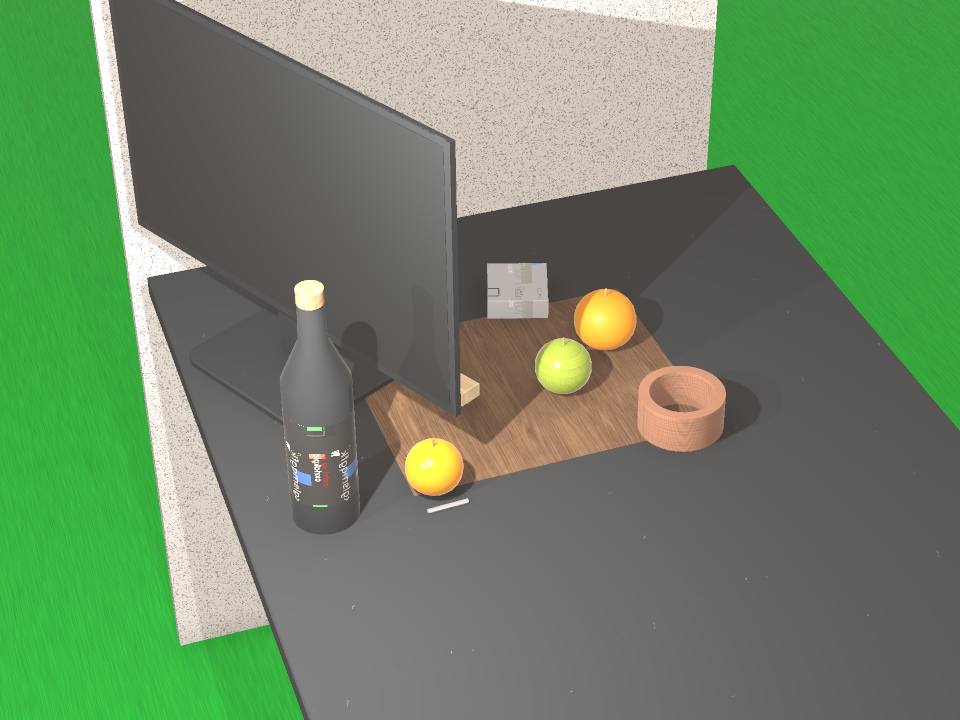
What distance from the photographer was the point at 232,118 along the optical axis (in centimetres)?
230.4

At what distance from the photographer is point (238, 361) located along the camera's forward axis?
96.56 inches

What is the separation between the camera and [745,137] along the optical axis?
4.373 metres

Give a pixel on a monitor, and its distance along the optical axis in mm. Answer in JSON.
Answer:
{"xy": [293, 203], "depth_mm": 2291}

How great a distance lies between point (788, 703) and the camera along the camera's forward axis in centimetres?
200.7

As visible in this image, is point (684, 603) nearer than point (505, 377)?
Yes

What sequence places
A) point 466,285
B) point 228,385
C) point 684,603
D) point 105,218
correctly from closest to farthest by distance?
point 684,603 → point 228,385 → point 466,285 → point 105,218

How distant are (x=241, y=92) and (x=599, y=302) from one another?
0.502 m

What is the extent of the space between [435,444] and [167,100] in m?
0.531

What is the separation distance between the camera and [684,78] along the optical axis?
2850 mm

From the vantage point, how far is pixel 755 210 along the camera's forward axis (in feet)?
8.955

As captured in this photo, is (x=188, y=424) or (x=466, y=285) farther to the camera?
(x=188, y=424)

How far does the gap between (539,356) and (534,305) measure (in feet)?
0.483

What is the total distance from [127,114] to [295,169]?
320 mm

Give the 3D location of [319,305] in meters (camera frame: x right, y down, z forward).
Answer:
(-0.163, -0.055, 2.065)

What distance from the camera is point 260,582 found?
2.156 m

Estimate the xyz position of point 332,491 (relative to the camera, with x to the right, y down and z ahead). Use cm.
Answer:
(-15.9, 14.1, 218.1)

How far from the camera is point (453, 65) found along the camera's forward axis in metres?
2.715
